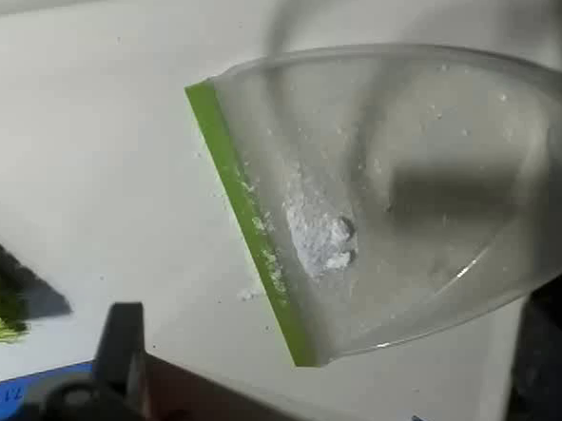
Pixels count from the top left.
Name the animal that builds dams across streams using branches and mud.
The beaver.

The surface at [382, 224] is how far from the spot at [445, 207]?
3.7 cm

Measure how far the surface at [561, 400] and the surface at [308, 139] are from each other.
23.7 cm

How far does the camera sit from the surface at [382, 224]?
40.8 cm

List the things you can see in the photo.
There is a clear scoop-like object with a green edge, some white powder, dark gripper parts, a blue item at the lower left, and something bristly and yellow-green at the left, over a white surface.

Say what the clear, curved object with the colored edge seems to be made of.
Translucent plastic.

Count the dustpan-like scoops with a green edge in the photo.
Just one.

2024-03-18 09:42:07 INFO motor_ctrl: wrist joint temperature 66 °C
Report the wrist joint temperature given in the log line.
The wrist joint temperature is 66 °C.

